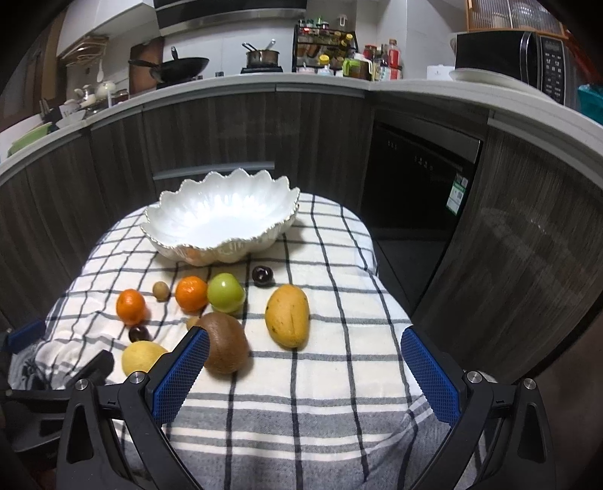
Checking: how far is the dishwasher at pixel 418,181 from point 384,219 (millimetres)? No need to be exact.
approx. 271 mm
Is the yellow lemon at pixel 143,357 in front of the empty white scalloped bowl at pixel 223,216, as seen from the camera?
yes
depth of the dishwasher at pixel 418,181
Give it in millimetres. No need to be exact.
approx. 566 mm
What's the straight distance from the mango at pixel 287,314 over to the brown kiwi at pixel 225,346 (millimetres)? No need to be exact.
approx. 77 mm
How far does the mango at pixel 287,314 lie from the point of view of this shot (millimetres)? No need to be exact.
approx. 244 mm
Point 384,219: how much farther than the green apple at pixel 225,291 (millimetres)? No need to be exact.
approx. 570 mm
How far would I have to move to get from point 381,103 to the green apple at pixel 225,291 in a straight line (millimetres)? No need to be exact.
approx. 865 mm
Camera distance of the brown kiwi at pixel 225,346 (millimetres)? No need to be exact.
approx. 195 mm
